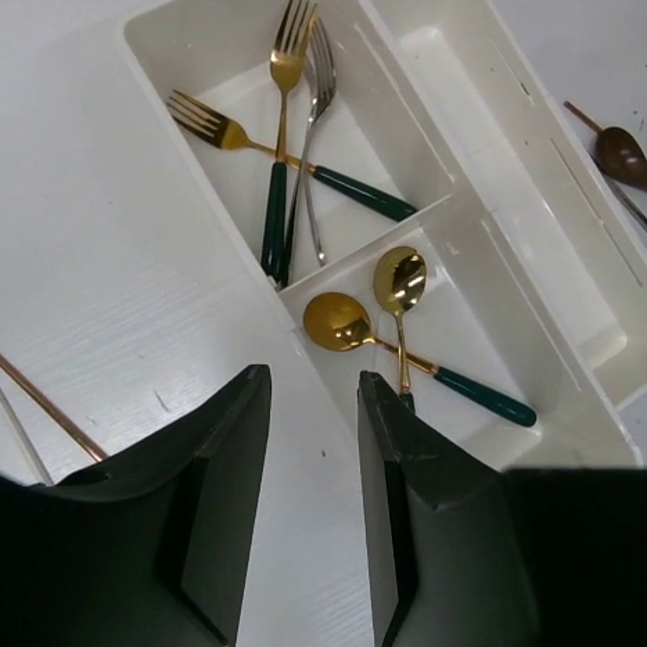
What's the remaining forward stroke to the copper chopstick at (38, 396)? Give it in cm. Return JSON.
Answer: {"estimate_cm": 10.3}
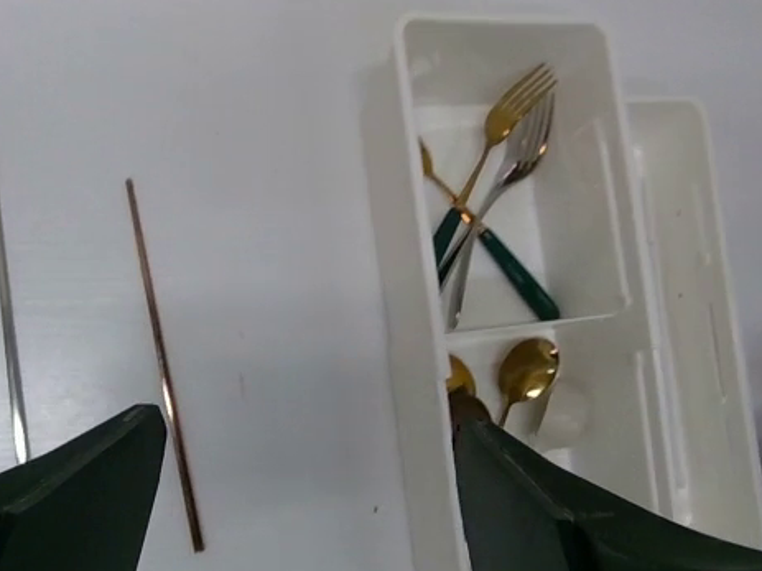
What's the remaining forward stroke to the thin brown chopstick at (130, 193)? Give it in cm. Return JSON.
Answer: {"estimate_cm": 24.1}
